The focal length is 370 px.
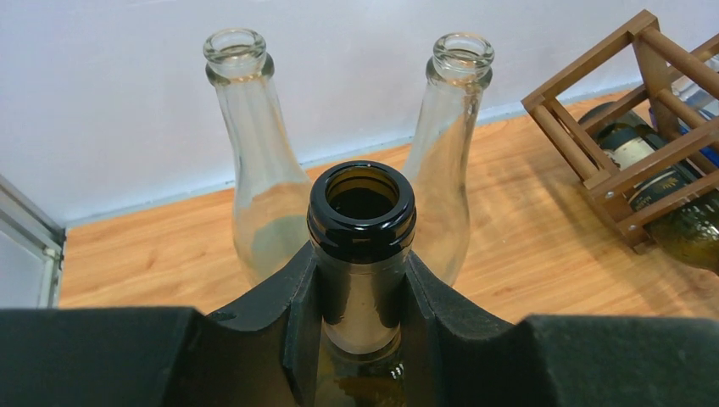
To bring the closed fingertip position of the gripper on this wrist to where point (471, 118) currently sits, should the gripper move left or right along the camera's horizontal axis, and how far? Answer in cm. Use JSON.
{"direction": "right", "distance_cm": 5.8}

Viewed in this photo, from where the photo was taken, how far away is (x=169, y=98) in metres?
0.405

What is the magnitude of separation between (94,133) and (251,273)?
276 millimetres

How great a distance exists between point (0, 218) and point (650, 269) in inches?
29.95

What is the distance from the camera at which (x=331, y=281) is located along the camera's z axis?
0.353ft

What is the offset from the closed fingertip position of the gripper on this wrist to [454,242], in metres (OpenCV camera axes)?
(0.066, 0.007, 0.122)

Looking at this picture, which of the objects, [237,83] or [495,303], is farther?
[495,303]

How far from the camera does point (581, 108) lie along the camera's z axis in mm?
628

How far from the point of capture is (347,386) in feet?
0.454

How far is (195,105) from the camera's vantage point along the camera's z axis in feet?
1.386

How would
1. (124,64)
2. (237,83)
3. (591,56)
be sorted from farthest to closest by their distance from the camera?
(124,64) → (591,56) → (237,83)

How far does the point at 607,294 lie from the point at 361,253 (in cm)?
43.9

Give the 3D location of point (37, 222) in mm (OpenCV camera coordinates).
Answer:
(-402, 19, 443)

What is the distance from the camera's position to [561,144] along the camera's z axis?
13.31 inches

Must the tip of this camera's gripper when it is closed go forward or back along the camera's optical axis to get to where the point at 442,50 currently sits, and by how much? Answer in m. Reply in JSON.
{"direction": "forward", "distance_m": 0.024}

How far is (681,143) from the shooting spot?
27.3cm

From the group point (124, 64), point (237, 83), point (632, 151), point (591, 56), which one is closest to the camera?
point (237, 83)

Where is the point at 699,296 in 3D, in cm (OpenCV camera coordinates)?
(38.8, 10.3, 42.0)

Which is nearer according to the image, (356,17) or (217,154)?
(356,17)

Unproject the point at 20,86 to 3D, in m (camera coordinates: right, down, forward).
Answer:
(-0.327, -0.115, 0.343)

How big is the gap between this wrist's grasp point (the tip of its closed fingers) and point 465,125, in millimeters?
97

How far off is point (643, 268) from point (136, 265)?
2.005 feet

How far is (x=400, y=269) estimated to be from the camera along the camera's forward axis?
108 mm

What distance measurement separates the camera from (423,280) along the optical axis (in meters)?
0.105

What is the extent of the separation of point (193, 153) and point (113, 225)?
0.136 m

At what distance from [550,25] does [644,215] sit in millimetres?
318

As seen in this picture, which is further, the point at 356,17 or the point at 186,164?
the point at 186,164
